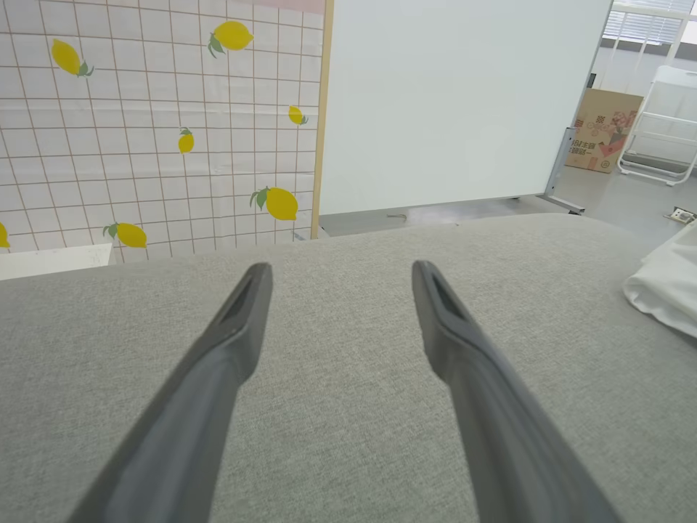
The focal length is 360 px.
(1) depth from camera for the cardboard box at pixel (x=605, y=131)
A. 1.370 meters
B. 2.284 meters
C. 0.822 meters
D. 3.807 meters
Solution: B
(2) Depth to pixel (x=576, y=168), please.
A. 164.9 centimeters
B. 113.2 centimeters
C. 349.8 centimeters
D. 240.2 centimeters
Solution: D
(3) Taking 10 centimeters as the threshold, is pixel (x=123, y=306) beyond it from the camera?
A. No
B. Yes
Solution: B
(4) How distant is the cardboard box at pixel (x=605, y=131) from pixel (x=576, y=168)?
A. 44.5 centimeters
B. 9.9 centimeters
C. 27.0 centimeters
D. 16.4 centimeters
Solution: C
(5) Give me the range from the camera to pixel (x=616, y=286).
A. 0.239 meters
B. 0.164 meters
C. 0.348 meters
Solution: C
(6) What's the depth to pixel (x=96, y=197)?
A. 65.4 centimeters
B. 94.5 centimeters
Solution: A
